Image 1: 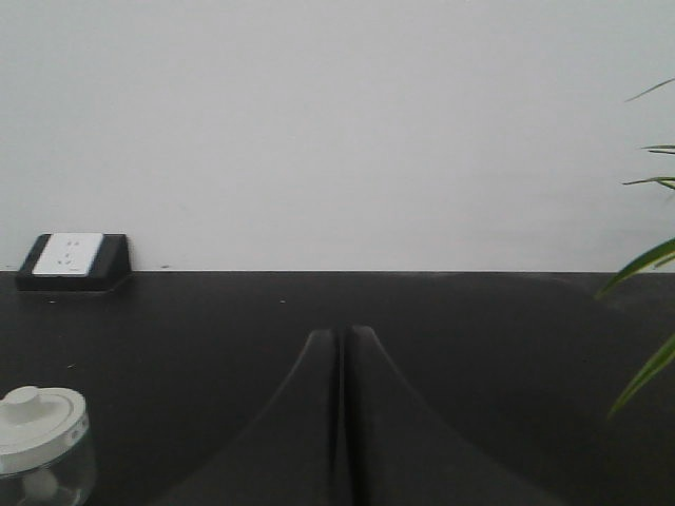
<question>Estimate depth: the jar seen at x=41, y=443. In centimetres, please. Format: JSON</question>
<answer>{"result_cm": 36.6}</answer>
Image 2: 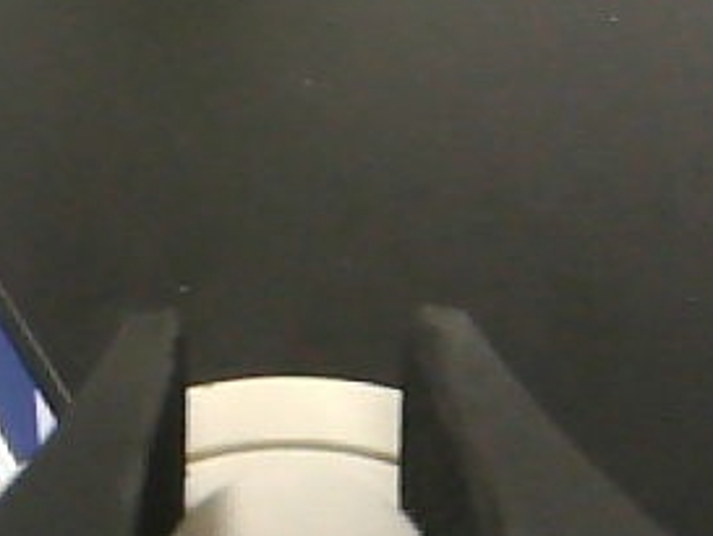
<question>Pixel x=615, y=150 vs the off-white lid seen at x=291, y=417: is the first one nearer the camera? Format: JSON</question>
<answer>{"result": false}</answer>
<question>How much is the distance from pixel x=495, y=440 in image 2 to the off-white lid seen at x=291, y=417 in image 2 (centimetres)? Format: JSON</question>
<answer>{"result_cm": 4.1}</answer>
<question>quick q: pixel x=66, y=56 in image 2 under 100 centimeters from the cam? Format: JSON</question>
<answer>{"result": true}</answer>
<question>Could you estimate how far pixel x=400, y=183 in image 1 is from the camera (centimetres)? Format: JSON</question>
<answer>{"result_cm": 85.2}</answer>
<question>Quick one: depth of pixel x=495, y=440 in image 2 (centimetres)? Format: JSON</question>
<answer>{"result_cm": 9.5}</answer>
